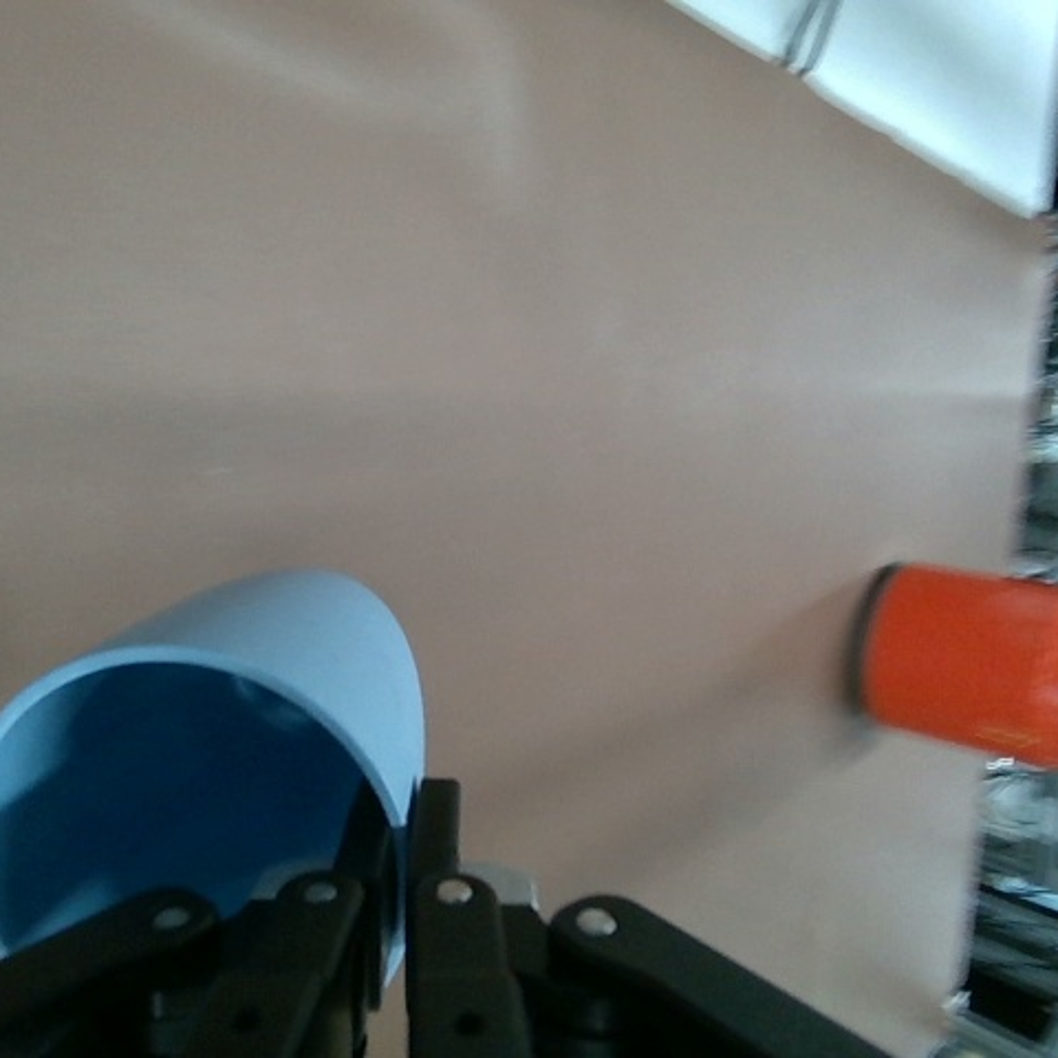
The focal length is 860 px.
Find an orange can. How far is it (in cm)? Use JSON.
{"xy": [1010, 666], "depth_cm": 77.0}
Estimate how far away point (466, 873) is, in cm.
12.6
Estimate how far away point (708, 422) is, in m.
0.647
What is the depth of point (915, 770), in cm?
105.9
